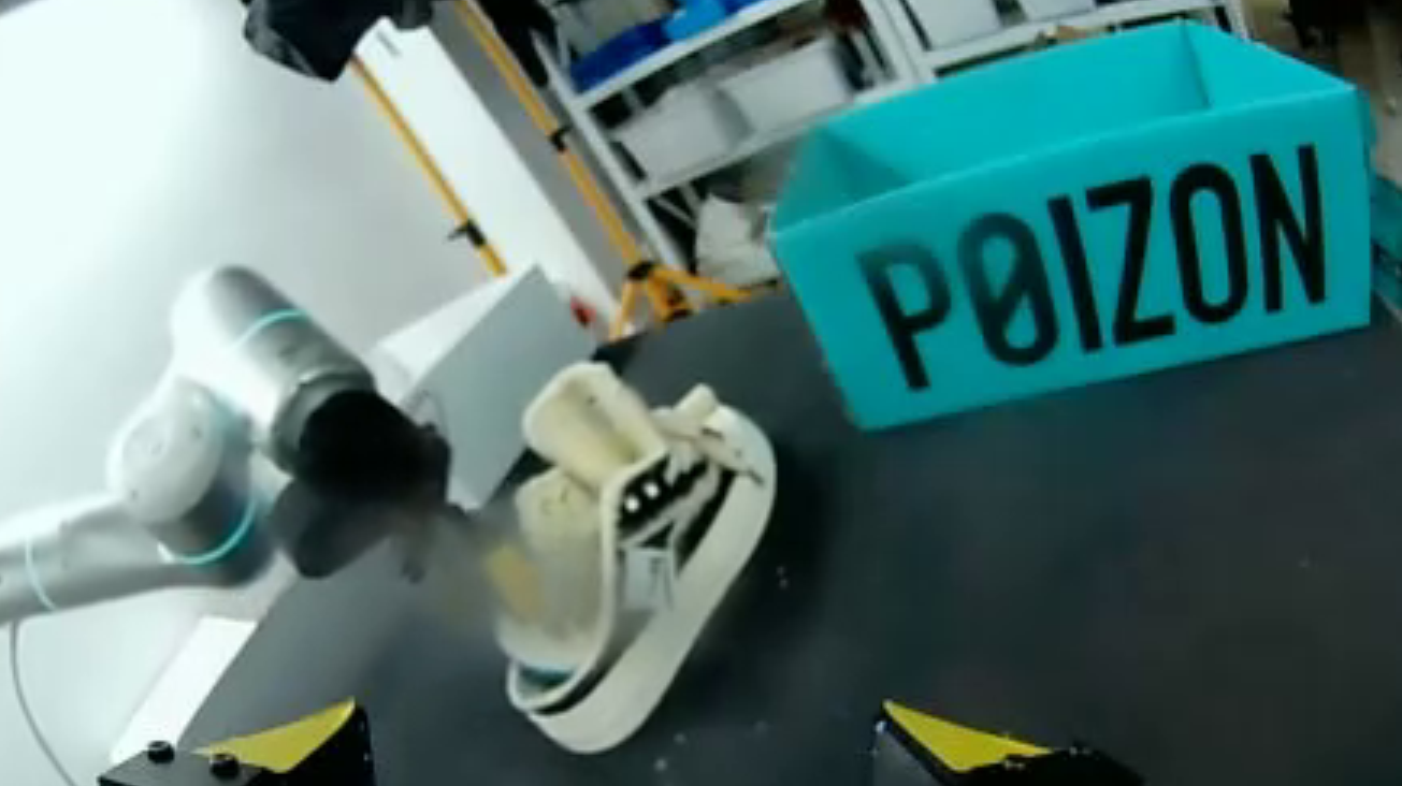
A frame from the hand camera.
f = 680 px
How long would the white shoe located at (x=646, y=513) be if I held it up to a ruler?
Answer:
8.2 inches
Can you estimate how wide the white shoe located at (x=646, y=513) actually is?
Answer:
4.9 inches
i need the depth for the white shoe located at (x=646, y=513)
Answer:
15.0 inches
